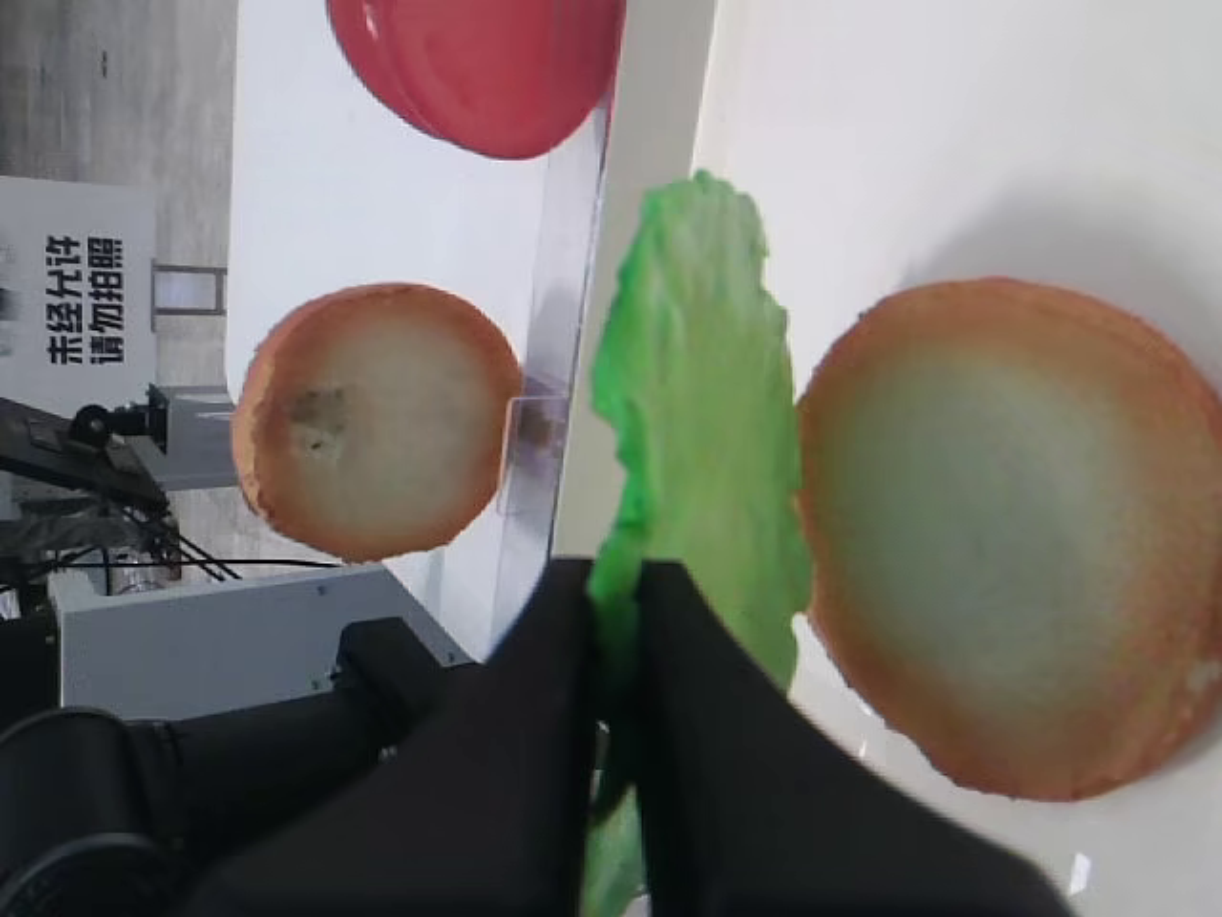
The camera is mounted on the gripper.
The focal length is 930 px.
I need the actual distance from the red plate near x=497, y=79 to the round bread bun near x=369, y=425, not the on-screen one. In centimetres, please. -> 11.3
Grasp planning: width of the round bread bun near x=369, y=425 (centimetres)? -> 8.8
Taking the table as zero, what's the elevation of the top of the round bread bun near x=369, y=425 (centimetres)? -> 10.1
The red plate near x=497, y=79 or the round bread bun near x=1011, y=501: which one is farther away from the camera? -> red plate
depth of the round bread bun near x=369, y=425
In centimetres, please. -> 29.7
